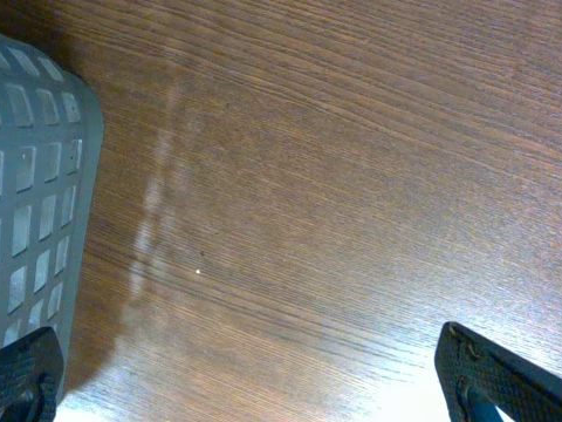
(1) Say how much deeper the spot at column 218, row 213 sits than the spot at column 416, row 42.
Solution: 4.2 centimetres.
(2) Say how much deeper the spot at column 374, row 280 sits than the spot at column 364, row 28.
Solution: 4.1 centimetres.
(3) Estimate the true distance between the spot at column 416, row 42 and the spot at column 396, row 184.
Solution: 8.7 centimetres.
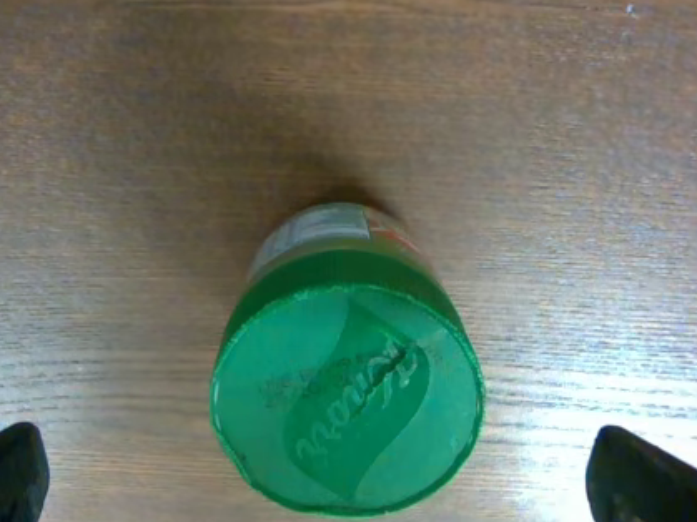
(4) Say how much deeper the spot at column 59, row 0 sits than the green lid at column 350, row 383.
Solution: 4.6 centimetres.
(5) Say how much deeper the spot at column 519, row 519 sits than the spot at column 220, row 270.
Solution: 4.2 centimetres.
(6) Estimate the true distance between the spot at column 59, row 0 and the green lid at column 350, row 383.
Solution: 15.5 centimetres.
